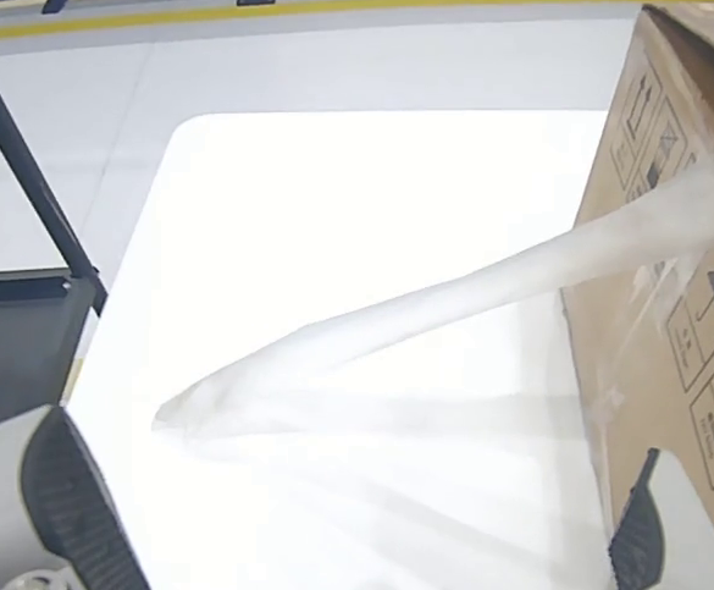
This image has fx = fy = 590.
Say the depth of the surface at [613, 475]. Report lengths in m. Estimated at 0.266 m.
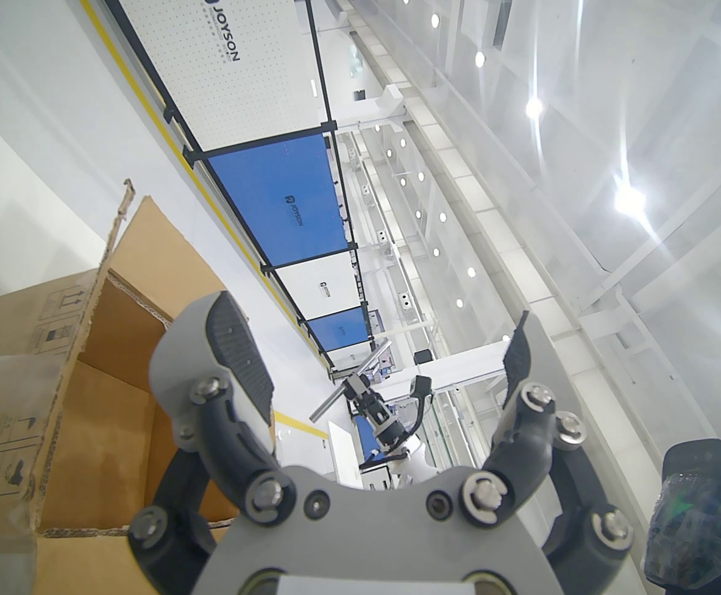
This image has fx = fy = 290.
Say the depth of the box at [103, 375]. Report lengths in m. Estimated at 0.438 m.
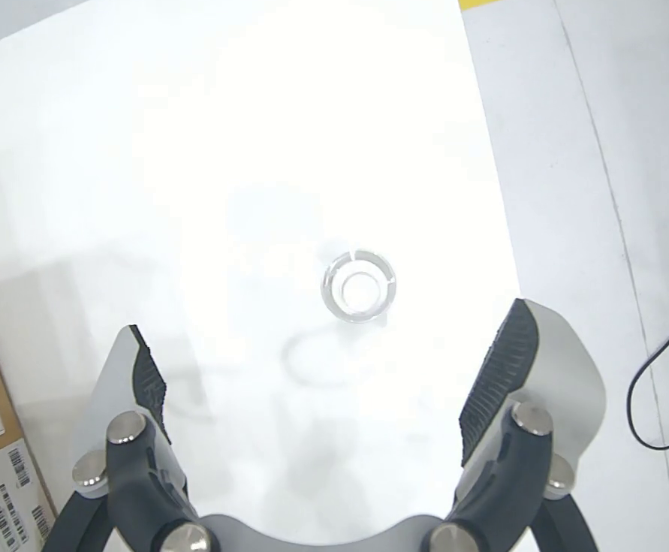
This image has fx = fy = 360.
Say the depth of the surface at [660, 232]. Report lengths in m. Estimated at 0.813 m.
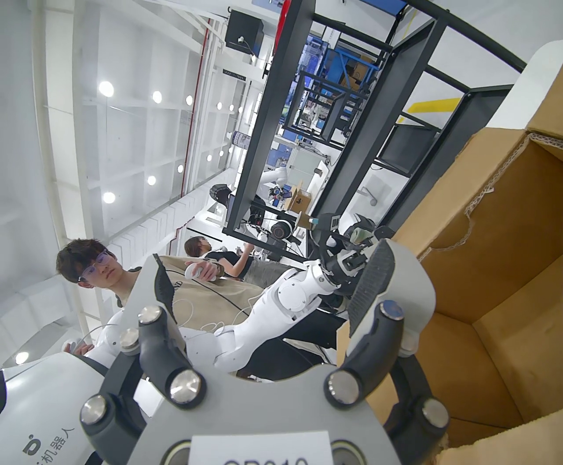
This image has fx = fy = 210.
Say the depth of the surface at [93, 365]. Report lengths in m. Estimated at 0.356 m.
